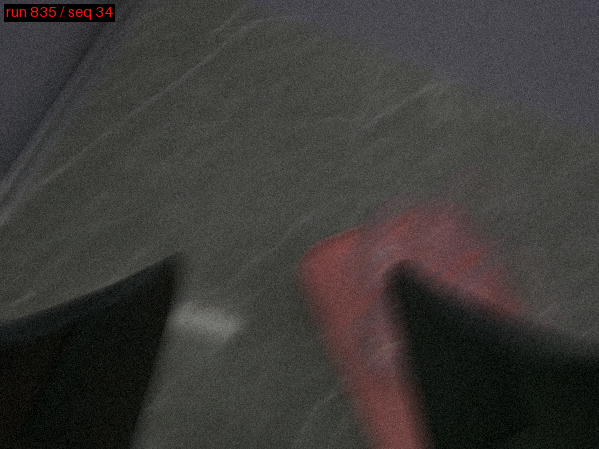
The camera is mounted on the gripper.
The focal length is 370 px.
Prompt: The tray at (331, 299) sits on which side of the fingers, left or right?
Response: Right

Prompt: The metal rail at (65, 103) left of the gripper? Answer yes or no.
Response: Yes

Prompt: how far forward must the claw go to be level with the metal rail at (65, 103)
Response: ~300 mm

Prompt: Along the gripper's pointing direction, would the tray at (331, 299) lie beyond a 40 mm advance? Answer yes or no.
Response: Yes

